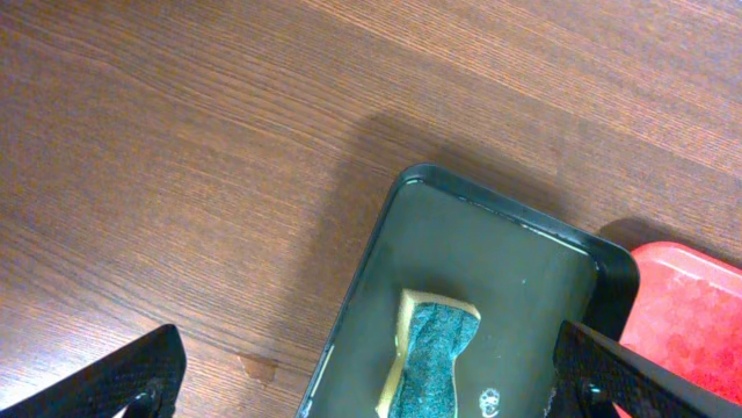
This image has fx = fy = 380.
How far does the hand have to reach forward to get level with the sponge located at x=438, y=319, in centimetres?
About 13.0 centimetres along the axis.
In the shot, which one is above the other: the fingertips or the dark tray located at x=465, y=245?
The dark tray located at x=465, y=245 appears above the fingertips in the shot.
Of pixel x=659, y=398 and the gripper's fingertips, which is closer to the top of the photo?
The gripper's fingertips are closer to the top edge than pixel x=659, y=398.
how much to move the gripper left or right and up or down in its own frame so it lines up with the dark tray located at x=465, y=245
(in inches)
Shift 2.9 inches to the right and 3.2 inches down.
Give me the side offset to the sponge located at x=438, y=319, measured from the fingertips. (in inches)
Estimate: 1.8 inches to the right.
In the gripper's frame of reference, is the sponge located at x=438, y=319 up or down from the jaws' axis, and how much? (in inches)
The gripper's vertical error to the sponge located at x=438, y=319, expressed in its own frame, is 4.4 inches down.
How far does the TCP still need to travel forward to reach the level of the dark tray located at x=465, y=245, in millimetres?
I'd say 180 millimetres.
